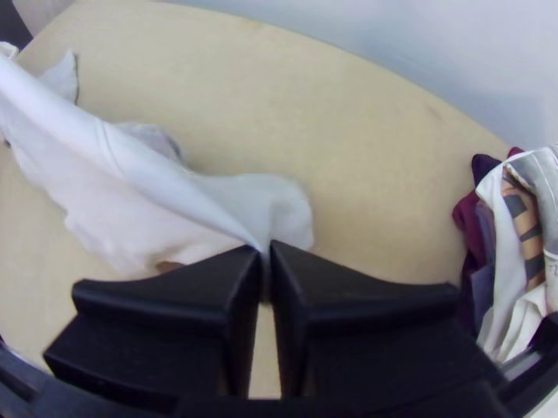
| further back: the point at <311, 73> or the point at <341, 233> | The point at <311, 73> |
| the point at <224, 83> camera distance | 30 cm |
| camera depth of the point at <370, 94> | 31 cm |
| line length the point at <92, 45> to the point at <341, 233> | 51 cm |
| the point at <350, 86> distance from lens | 31 cm |
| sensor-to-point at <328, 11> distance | 33 cm |
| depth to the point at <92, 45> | 32 cm |
